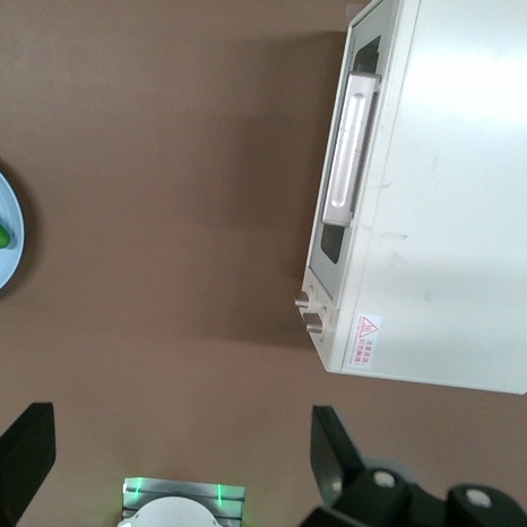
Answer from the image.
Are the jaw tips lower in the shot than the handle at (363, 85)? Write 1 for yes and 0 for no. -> 1
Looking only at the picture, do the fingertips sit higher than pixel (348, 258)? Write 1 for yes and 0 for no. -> 0
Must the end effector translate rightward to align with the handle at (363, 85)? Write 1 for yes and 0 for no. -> 1
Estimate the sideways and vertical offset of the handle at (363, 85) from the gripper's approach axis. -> right by 132 mm, up by 170 mm
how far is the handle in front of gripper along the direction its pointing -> ~240 mm
